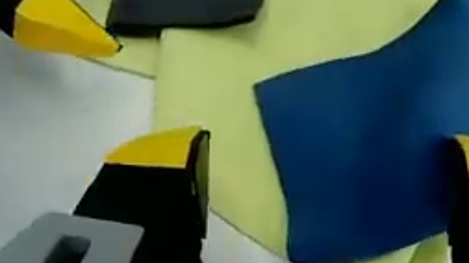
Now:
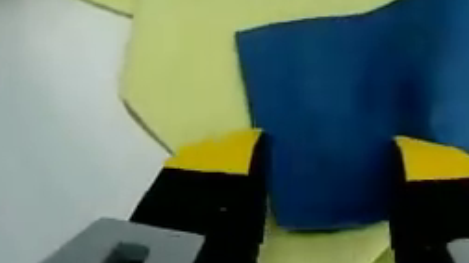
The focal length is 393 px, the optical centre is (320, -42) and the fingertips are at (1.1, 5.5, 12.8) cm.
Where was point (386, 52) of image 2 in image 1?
[398, 87]
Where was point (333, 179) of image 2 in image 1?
[350, 213]
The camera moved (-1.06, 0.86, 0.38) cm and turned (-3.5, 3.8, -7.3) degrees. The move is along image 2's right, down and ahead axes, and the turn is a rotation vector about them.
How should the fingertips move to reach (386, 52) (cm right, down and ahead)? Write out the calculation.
In image 1: (398, 87)
Lens distortion: small
Without the rotation = (398, 87) rotated by (3.5, -3.8, 7.3) degrees = (355, 67)
Parallax in x = 355 − 386 = -31 px
Pixels from centre = 355 − 320 = 35 px
Depth = (focal length × move right − pixels from centre × move ahead) ÷ parallax = (393 × (-1.06) − 35 × 0.38) ÷ (-31) = (-416.58 − 13.3) ÷ (-31) = -429.88 ÷ (-31) = 13.9 cm
Right of the camera = (x − centre x) × depth ÷ focal length = (386 − 320) × 13.9 ÷ 393 = 2.3 cm
Down from the camera = (y − centre y) × depth ÷ focal length = (52 − (-42)) × 13.9 ÷ 393 = 3.3 cm
From the fingertips = (right, down, depth) − fingertips = (2.3, 3.3, 13.9) − (1.1, 5.5, 12.8) = (1.2, -2.2, 1.1) cm
Would closing now pinch that exact spot? no
